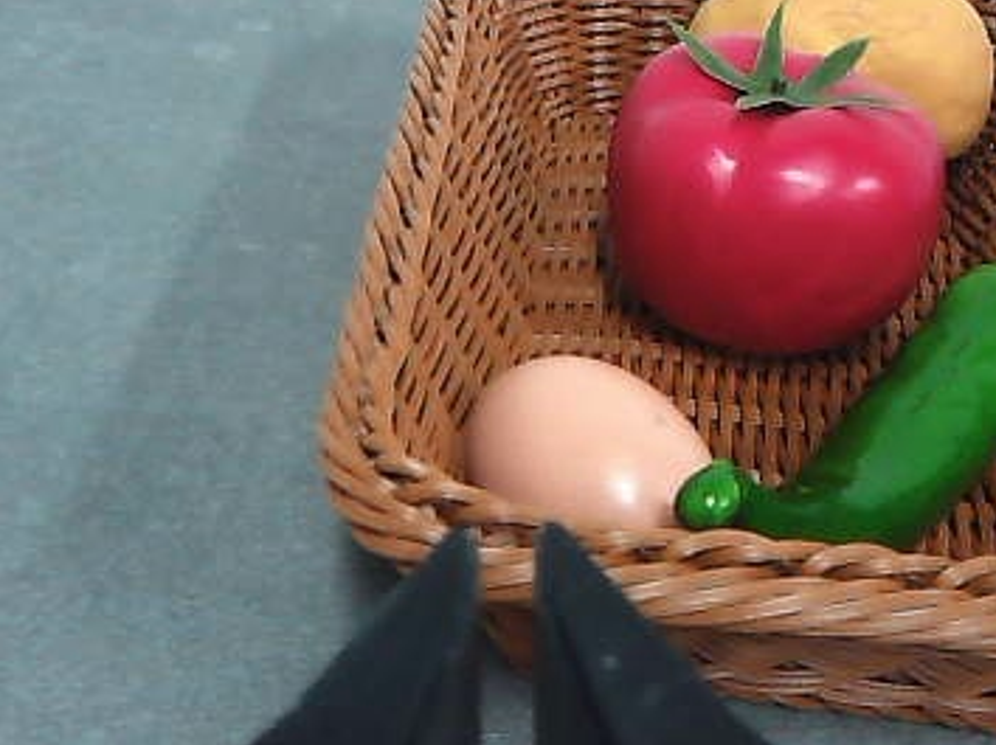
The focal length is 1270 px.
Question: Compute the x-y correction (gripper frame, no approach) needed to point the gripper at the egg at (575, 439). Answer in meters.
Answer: The in-plane displacement from the gripper axis to the egg at (575, 439) amounts to 0.012 m to the right and 0.046 m down.

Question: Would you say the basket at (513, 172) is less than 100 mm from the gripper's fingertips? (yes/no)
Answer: No.

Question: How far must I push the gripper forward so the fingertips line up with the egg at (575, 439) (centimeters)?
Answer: 10.9 cm along the approach axis.

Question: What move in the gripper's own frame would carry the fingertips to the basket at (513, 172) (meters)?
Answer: It's 0.001 m to the right, 0.034 m down and 0.246 m forward.

